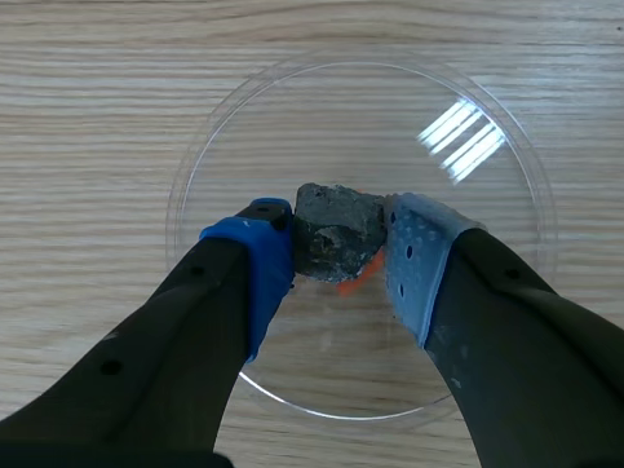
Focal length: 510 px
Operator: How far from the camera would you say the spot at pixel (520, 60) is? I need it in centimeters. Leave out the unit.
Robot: 13.4
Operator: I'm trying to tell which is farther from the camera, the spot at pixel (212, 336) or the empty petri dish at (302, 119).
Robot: empty petri dish at (302, 119)
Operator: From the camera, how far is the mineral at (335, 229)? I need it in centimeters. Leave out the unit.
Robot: 13.6
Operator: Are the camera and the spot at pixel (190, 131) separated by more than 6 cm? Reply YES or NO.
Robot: YES
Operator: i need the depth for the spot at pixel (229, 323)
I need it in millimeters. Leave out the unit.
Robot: 108
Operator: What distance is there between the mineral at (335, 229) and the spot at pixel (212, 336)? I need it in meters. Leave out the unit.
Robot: 0.050
